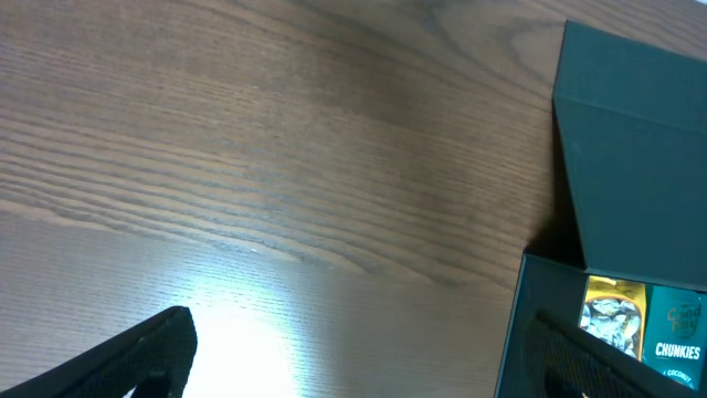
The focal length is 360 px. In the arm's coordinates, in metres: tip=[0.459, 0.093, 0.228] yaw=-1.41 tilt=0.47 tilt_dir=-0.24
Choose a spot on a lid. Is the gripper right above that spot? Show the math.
Lid: at (630, 95)
Where the gripper would land: (304, 229)
Offset right in the picture ≈ 0.345 m
Offset up in the picture ≈ 0.141 m
Picture right, in the arm's axes = (cos(yaw), sin(yaw)) = (cos(-1.41), sin(-1.41)) = (0.160, -0.987)
Picture up, in the arm's axes = (-sin(yaw), cos(yaw)) = (0.987, 0.160)
Move = offset right × picture right + offset up × picture up = 0.345 × (0.160, -0.987) + 0.141 × (0.987, 0.160) = (0.194, -0.318) m
Goal = tip + move = (0.459, 0.093) + (0.194, -0.318) = (0.653, -0.225) m
Distance to move = √(0.194² + (-0.318)²) = 0.373 m
Lined up (within 0.02 m)? 0.373 ≥ 0.02, so no
